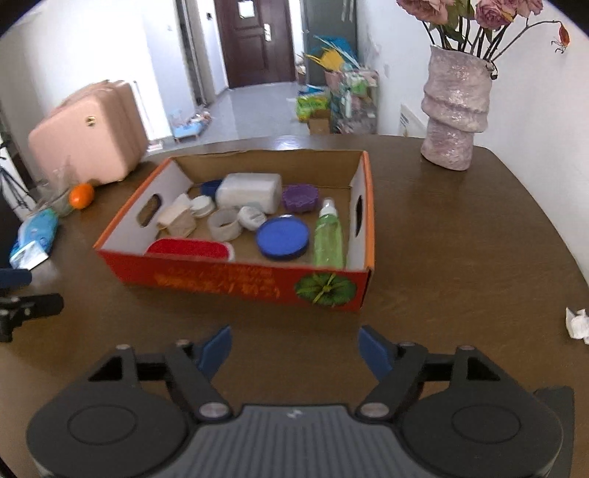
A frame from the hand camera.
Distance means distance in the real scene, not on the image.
Based on this photo, what's the distance between the point at (133, 120) and the point at (190, 121)? Roughly is fine.
Answer: about 2.6 m
In terms of distance from the camera, by what margin does the point at (394, 96) exceed the point at (133, 120)? Roughly is fine.
Answer: about 0.8 m
How much deeper does the point at (169, 59) sit in the image than the point at (345, 329)? Roughly is fine.
Answer: about 1.9 m
Say the depth of the point at (190, 121). Roughly is fine.
Answer: about 2.6 m
So how far away from us is the point at (328, 95) in this picture? Roughly is fine.
Answer: about 2.3 m
From where this photo was taken, how far away is the point at (137, 170)? Roughly is fine.
Answer: about 0.6 m
